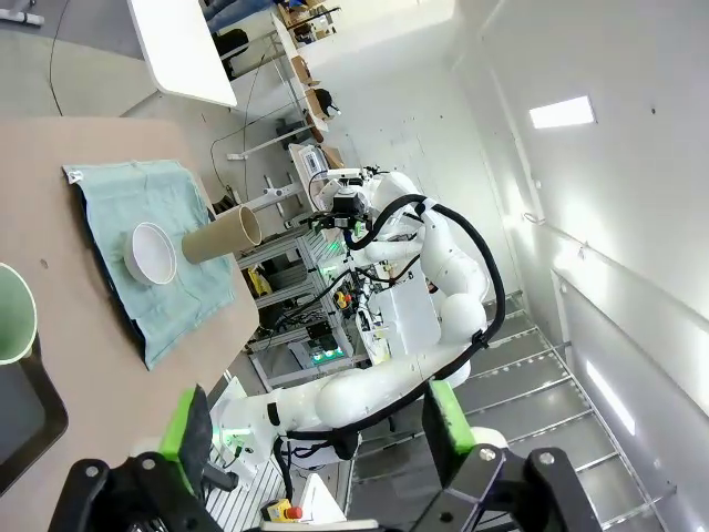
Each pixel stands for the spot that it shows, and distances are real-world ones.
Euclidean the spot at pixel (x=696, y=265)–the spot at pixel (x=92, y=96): 3.32 metres
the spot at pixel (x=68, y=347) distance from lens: 0.46 metres
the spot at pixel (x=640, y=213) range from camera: 1.96 metres
